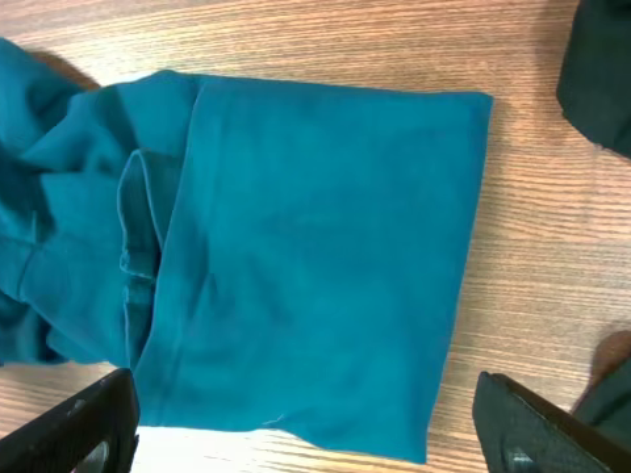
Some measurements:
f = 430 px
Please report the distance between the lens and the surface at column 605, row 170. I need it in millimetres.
231 mm
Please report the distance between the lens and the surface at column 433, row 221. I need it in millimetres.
226 mm
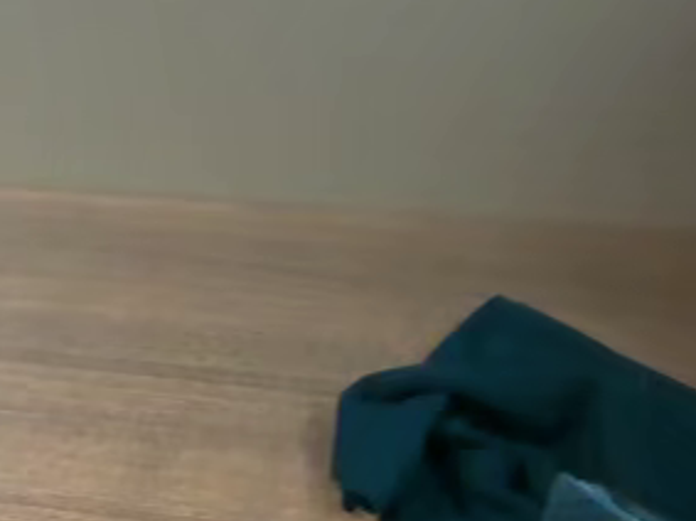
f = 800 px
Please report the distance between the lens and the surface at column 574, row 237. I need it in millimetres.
639 mm
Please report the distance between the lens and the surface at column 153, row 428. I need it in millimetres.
382 mm
